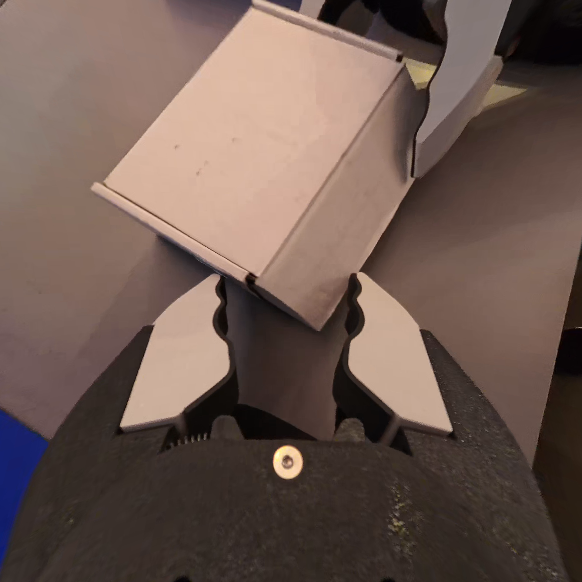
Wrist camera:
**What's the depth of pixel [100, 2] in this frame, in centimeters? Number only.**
25.1

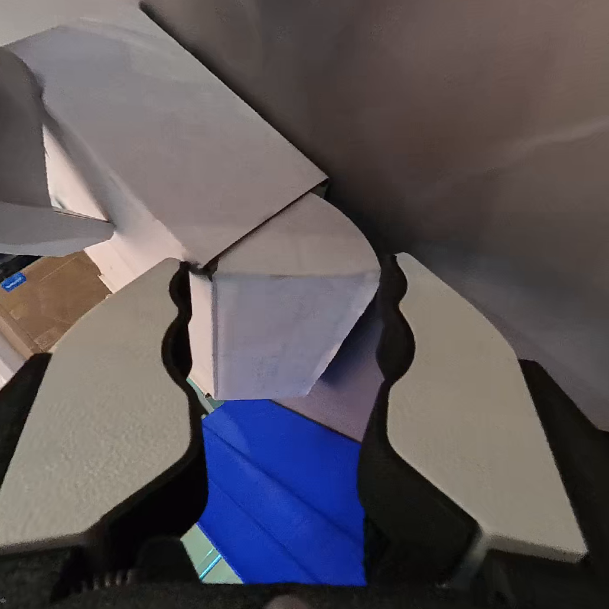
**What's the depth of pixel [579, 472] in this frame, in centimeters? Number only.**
7.2

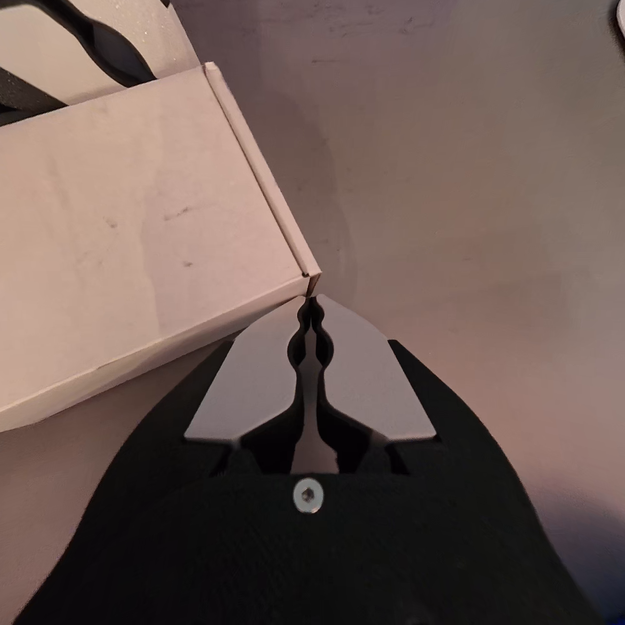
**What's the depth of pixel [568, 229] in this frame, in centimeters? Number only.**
17.0

